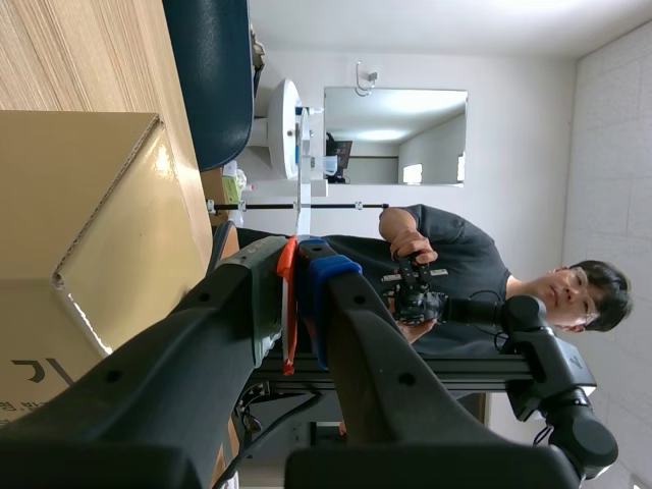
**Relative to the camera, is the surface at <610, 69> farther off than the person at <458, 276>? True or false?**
True.

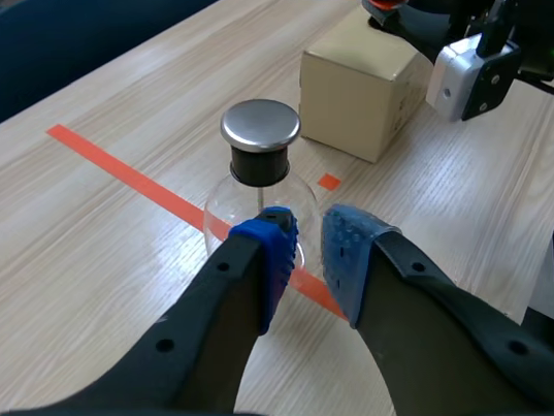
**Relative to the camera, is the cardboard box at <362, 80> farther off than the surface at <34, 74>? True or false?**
False.

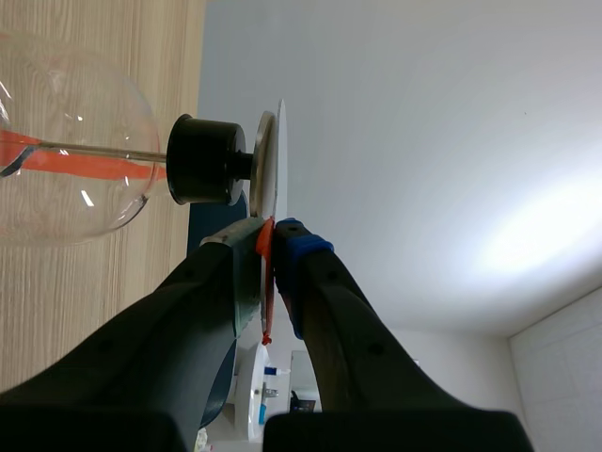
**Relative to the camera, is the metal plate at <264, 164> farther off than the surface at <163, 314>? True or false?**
True.

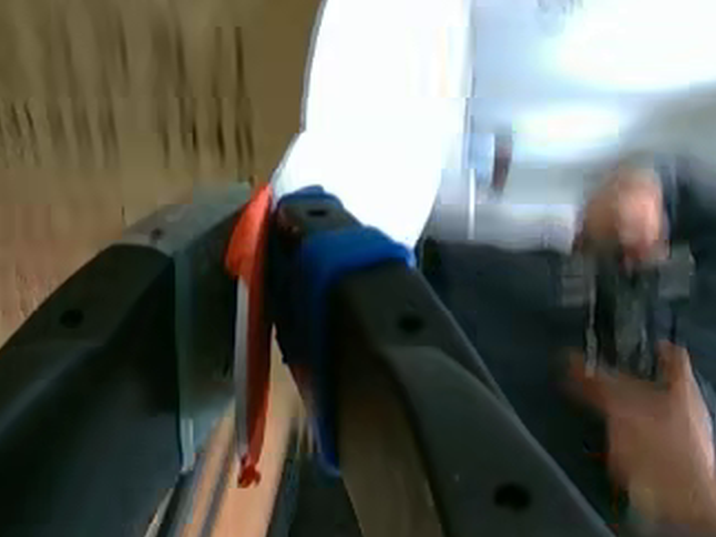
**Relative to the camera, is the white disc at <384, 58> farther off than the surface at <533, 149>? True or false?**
False.

